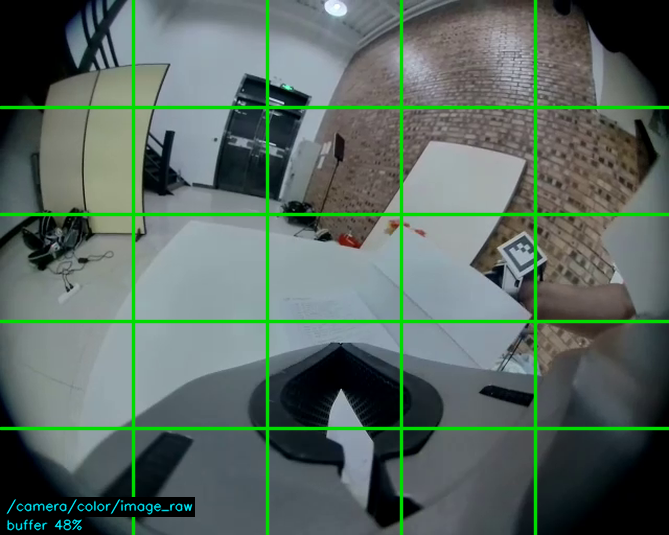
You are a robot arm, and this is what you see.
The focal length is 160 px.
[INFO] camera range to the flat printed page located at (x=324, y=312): 1 ft.
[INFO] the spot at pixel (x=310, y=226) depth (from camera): 11 ft.
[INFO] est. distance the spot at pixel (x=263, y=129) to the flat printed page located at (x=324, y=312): 17 ft.
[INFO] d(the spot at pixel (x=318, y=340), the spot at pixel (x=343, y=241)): 6 ft.
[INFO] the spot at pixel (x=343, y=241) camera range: 7 ft.
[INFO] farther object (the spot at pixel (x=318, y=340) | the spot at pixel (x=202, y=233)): The spot at pixel (x=202, y=233).
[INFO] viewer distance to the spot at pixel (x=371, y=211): 6 ft.
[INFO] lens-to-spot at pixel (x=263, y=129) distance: 11 ft.
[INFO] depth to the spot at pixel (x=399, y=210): 4 ft.
